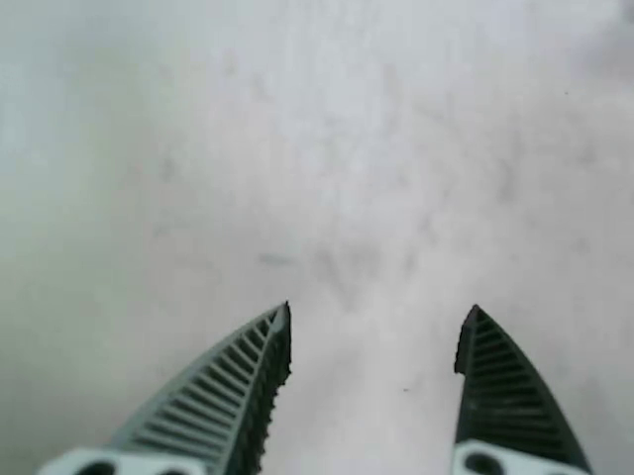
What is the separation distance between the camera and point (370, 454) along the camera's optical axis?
0.156 metres

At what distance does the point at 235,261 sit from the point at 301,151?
1.86 inches

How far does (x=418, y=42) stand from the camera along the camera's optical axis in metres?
0.161

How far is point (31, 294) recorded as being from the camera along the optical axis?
168mm

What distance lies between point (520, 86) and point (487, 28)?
0.079 ft

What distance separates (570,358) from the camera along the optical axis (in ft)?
0.488

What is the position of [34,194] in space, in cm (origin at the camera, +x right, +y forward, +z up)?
(-10.8, 17.1, 1.8)

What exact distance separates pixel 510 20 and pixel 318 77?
70mm

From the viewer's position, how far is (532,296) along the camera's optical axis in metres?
0.151

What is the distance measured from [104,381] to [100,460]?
10.1cm

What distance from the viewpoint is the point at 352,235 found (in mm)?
161

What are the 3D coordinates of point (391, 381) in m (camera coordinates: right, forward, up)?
(0.026, 0.157, -0.049)

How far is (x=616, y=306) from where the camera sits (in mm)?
147

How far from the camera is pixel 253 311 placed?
0.529ft

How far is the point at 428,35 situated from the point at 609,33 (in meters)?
0.061

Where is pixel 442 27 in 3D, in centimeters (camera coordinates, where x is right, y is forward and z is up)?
(4.4, 16.1, 7.6)

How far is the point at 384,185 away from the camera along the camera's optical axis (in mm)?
160

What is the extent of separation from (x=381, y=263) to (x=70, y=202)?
0.389ft
